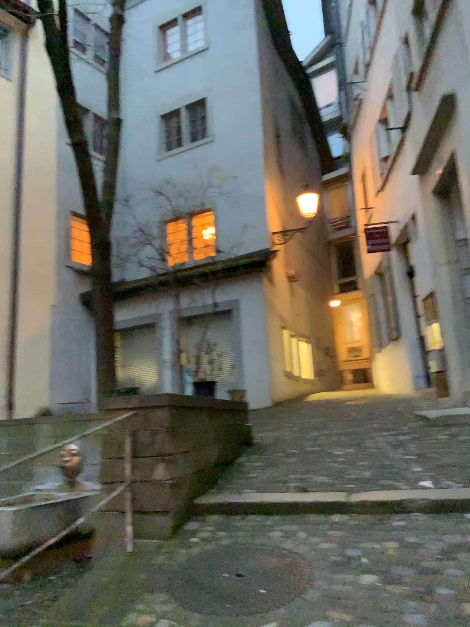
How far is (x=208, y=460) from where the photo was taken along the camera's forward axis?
385cm

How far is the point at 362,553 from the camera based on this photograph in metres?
2.71

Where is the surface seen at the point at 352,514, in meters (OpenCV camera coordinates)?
(0.73, 1.28, 3.22)

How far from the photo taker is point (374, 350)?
354 centimetres

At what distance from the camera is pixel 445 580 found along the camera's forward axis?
2408 mm

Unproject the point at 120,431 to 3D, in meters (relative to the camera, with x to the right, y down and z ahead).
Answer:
(-0.74, 0.80, 3.37)

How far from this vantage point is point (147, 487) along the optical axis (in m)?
3.42

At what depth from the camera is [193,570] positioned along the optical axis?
269 centimetres

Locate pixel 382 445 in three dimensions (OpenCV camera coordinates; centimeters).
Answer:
(132, 124, 464)

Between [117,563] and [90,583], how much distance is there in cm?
20

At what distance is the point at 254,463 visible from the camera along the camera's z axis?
444cm

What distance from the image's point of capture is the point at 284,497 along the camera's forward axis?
11.4 ft

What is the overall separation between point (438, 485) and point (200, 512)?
5.19 feet

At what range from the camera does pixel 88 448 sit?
3.40 m
